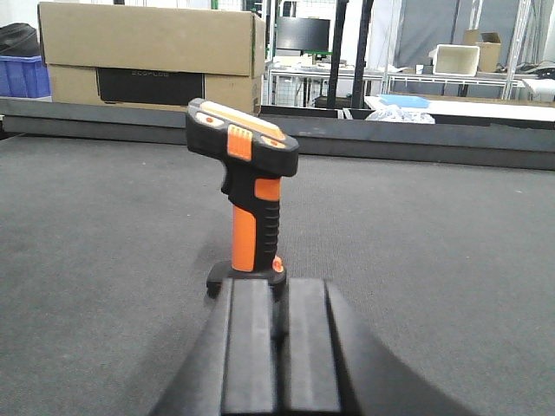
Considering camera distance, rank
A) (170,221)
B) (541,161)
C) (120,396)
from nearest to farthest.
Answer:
(120,396)
(170,221)
(541,161)

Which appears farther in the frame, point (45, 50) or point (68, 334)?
point (45, 50)

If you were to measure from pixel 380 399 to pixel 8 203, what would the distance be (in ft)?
2.24

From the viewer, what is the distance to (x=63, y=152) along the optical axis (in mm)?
897

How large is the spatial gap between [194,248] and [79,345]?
18.8 centimetres

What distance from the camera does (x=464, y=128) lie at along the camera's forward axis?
0.94 metres

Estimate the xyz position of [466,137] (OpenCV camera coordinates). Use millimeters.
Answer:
(411, -125, 937)

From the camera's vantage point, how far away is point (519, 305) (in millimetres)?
429

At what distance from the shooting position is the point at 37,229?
0.54 metres

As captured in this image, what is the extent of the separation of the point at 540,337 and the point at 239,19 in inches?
31.86

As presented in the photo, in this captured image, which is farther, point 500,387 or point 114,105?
point 114,105

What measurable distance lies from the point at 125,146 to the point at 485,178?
0.76 m

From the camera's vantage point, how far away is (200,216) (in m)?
0.61

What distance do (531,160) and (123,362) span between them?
0.92 m

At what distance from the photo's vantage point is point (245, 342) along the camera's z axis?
0.282 feet

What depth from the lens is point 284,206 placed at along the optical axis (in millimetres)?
661

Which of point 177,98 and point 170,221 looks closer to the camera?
point 170,221

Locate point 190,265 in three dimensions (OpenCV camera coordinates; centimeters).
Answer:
(-9.8, 8.0, 47.3)

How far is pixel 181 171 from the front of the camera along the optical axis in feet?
2.62

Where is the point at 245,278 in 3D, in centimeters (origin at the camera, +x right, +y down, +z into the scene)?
(-3.2, 8.2, 41.0)

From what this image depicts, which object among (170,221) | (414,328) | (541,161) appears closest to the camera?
(414,328)

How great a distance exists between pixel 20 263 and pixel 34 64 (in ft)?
4.83

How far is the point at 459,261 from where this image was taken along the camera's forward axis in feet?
1.69
